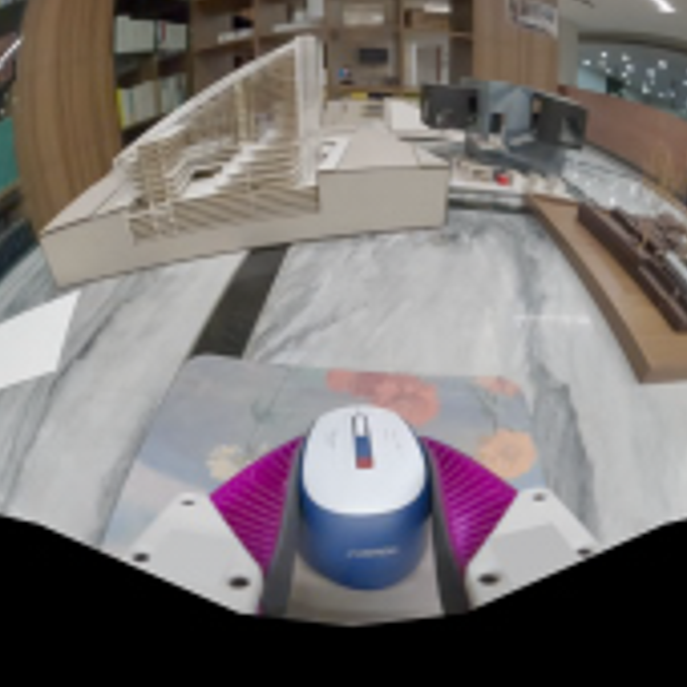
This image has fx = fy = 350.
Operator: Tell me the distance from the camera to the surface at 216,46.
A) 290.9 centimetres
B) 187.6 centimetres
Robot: B
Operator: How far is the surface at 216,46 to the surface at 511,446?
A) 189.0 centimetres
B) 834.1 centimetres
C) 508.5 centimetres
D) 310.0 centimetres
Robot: D
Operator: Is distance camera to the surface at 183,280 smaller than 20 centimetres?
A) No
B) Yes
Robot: A
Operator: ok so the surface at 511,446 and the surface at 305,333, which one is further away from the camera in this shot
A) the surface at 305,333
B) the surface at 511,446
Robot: A
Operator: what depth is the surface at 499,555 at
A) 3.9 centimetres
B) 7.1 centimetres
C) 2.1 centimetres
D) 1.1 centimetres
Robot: B
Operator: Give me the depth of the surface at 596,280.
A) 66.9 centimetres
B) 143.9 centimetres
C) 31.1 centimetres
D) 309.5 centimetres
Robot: C
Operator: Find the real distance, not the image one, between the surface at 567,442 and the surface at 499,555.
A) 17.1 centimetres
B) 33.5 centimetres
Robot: A
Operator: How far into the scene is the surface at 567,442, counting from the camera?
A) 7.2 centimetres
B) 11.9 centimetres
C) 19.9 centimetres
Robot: C
